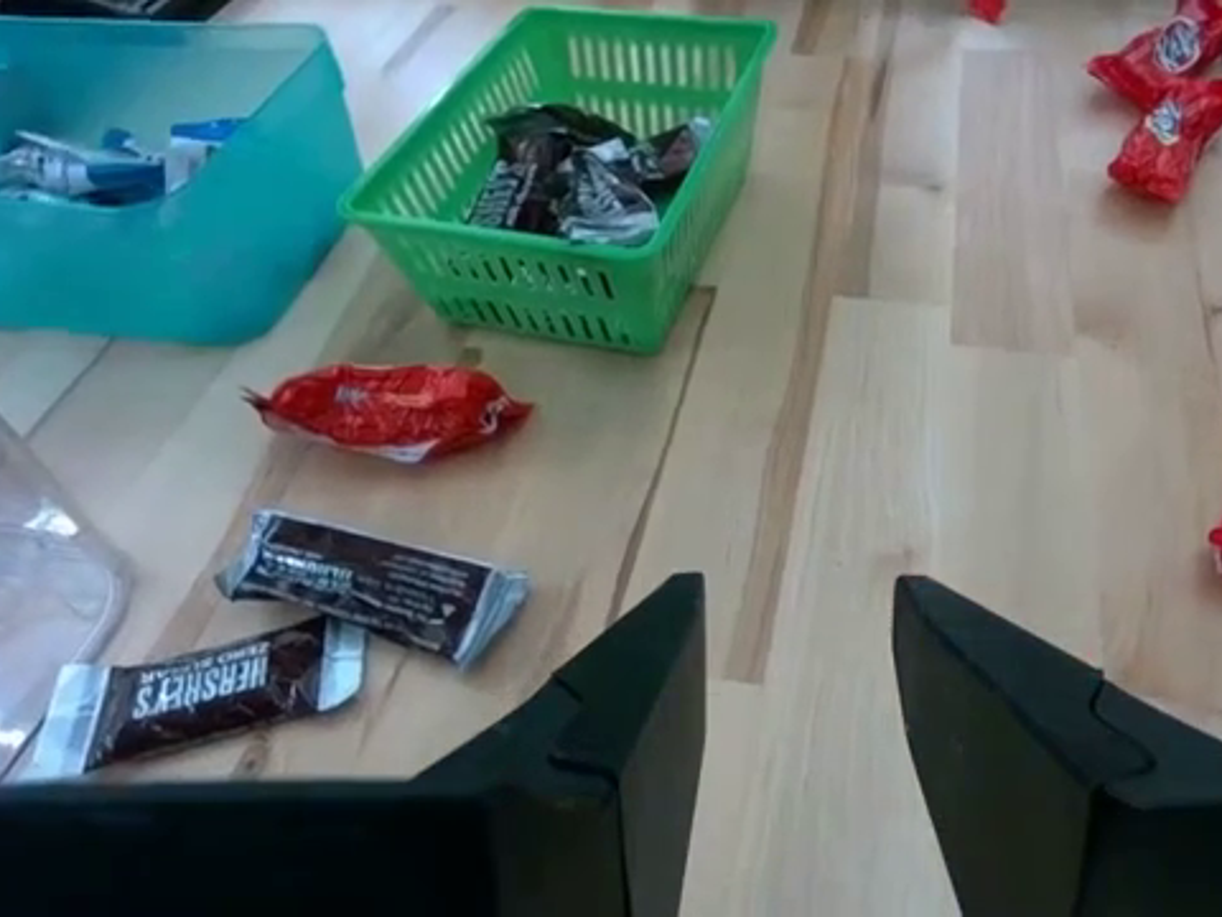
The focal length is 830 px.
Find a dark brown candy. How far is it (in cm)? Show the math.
Position in the image: (128, 711)
Edges: (45, 725), (363, 665)
Apparent size = √((363 - 45)² + (725 - 665)²) = 324 px
Real size ≈ 8.4 cm
Depth = focal length · real size / apparent size = 830 · 8.4 / 324 = 21.5 cm
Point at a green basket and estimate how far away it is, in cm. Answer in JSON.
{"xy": [655, 72], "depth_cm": 34.9}
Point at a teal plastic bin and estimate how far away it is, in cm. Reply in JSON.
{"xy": [179, 268], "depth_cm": 28.0}
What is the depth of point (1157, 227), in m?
0.322
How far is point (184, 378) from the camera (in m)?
0.303
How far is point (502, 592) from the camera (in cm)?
22.9
